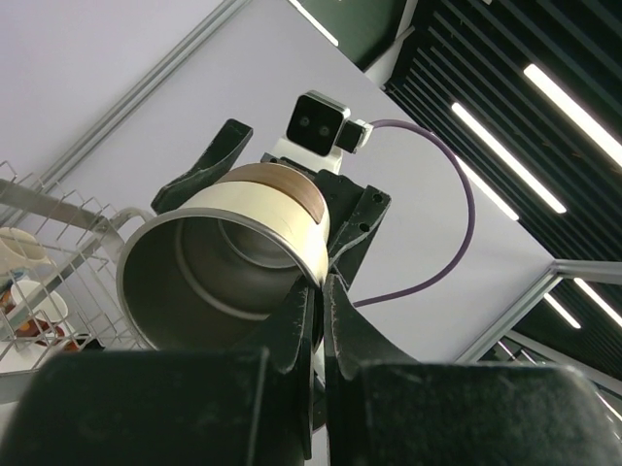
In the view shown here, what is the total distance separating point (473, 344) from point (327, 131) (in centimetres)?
74.4

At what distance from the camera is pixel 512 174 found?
2.945 meters

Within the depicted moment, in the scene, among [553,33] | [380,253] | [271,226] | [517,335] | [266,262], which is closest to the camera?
[271,226]

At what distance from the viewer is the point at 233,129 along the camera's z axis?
286 millimetres

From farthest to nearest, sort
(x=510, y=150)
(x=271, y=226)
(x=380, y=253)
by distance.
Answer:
(x=510, y=150), (x=380, y=253), (x=271, y=226)

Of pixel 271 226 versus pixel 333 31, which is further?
pixel 333 31

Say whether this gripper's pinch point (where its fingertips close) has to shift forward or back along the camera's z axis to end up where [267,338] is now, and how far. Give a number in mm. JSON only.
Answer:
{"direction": "back", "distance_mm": 65}

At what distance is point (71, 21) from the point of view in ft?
2.285

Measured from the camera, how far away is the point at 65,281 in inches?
37.12

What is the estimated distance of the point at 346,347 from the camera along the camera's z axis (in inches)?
3.06

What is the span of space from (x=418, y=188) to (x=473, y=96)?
2.113m

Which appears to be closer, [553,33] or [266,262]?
[266,262]

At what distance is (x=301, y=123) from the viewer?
309 millimetres

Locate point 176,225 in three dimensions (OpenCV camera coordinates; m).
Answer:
(-0.063, -0.004, 0.170)

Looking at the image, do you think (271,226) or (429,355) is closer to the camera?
(429,355)

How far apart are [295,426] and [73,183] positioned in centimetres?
110.2

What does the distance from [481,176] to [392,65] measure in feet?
3.979

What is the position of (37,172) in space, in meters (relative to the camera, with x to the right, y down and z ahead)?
(-0.684, -0.151, 0.921)

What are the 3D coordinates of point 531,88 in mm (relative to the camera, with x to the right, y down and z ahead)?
(1255, -846, 2192)

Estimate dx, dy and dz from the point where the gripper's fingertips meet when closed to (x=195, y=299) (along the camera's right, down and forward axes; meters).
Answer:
(-0.057, 0.011, 0.027)

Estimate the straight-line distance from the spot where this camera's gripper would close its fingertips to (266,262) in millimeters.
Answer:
53

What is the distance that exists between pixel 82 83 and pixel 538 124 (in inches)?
97.30

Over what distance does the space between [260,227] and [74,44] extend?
33.28 inches

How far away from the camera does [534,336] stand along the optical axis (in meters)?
3.707

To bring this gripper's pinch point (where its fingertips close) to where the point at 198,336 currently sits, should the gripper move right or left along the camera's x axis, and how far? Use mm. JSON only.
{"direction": "left", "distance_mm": 52}

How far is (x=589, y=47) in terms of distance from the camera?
1.608 meters

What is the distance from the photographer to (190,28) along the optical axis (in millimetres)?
941
